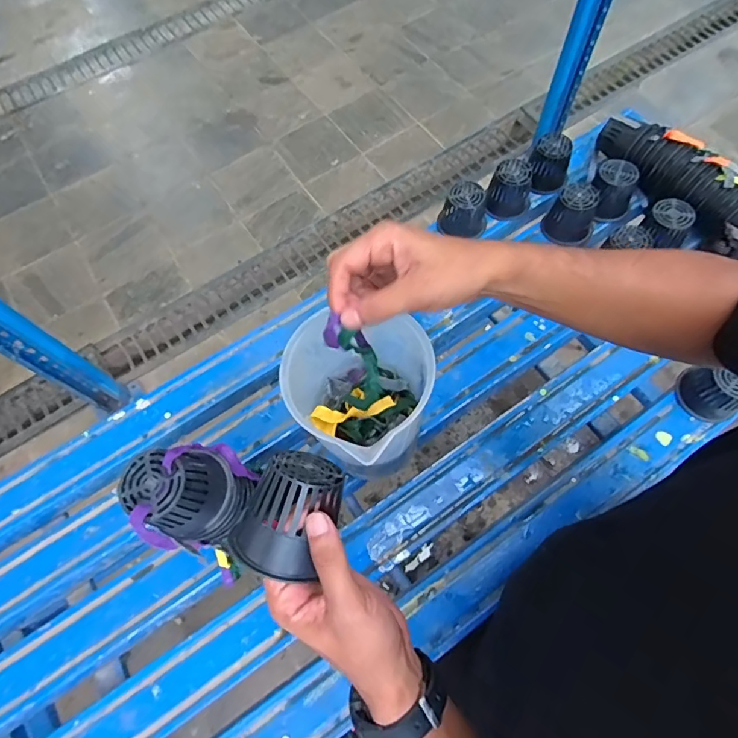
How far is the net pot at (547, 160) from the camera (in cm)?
76.3
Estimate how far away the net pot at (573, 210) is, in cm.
73.3
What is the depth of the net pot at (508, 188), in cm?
75.7
